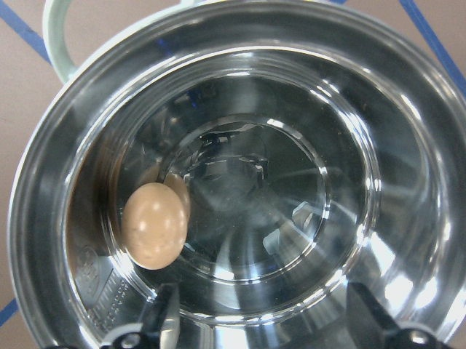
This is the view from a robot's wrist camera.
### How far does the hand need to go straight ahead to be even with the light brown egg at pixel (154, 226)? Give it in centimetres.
7.0 centimetres more.

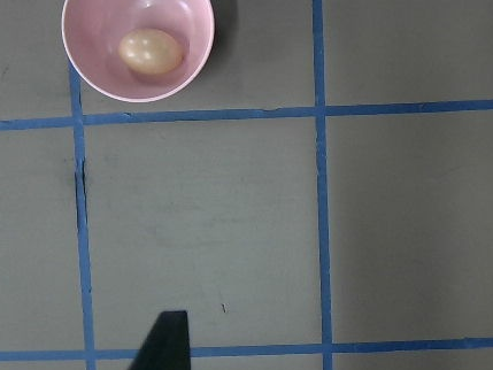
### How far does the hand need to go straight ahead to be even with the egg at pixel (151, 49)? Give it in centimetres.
33.7 centimetres more.

